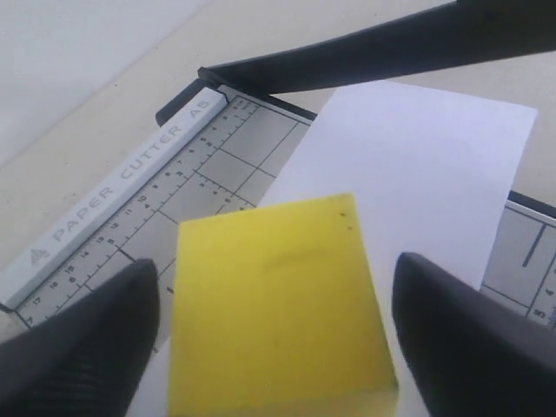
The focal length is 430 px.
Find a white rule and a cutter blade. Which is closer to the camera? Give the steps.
White rule: pixel (122, 187), depth: about 24.7 cm
Cutter blade: pixel (390, 48), depth: about 18.7 cm
Comparison: 18.7 < 24.7
Closer to the camera: cutter blade
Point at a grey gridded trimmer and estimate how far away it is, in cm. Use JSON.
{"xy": [217, 165], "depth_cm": 25.1}
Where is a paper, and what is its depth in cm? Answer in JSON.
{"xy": [418, 165], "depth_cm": 22.7}
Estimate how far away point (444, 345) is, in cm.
9.1
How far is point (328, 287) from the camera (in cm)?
13.3
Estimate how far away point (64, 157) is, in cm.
33.9
